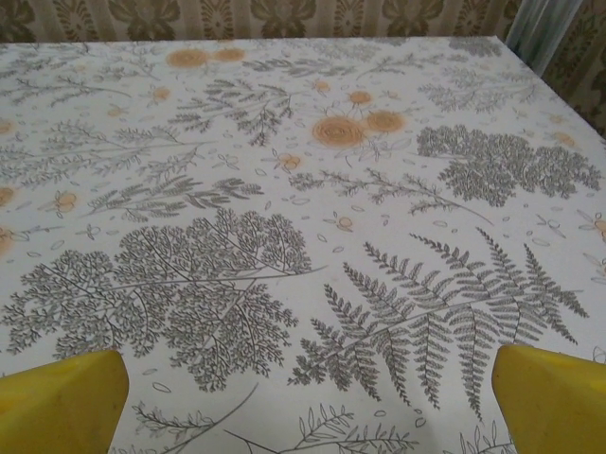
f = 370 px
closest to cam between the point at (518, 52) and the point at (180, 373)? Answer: point at (180, 373)
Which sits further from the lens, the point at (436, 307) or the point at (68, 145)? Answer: point at (68, 145)
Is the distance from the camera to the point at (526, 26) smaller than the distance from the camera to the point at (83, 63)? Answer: nope
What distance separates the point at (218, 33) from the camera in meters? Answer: 0.399
